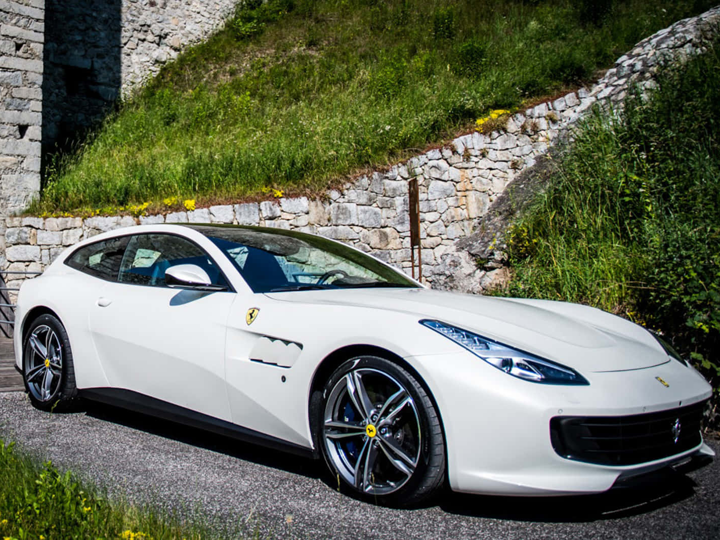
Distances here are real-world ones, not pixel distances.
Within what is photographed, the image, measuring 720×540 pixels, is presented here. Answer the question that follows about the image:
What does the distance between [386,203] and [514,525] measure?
7.54 meters

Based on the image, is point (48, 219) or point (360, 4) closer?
point (48, 219)

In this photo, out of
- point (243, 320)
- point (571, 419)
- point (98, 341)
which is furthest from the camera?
point (98, 341)

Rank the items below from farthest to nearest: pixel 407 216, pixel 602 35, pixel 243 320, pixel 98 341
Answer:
pixel 602 35
pixel 407 216
pixel 98 341
pixel 243 320

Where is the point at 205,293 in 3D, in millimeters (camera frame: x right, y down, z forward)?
(-874, 131, 3736)

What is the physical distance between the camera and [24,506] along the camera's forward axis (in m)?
2.45

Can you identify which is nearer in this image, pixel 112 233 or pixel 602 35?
pixel 112 233

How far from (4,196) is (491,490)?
12.4 m

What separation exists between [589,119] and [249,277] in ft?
18.3

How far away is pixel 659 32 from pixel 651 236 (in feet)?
22.5

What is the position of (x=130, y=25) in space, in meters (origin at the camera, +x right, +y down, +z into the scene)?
(-6.44, -6.88, 18.55)

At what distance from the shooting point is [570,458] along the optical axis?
8.58ft

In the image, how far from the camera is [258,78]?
1735 cm

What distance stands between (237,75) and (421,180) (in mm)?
9678

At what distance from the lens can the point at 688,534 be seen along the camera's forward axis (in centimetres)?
265

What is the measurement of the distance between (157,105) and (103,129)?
1505 millimetres

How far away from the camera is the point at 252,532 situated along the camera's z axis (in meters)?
2.59

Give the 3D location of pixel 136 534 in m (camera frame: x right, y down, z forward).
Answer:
(-0.75, 0.89, 2.23)

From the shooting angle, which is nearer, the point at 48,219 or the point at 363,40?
the point at 48,219

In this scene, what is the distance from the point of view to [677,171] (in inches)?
256

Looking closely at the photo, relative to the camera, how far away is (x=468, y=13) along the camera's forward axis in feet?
57.6

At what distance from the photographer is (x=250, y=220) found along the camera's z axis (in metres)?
10.1

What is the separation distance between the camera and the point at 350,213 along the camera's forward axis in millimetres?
9999
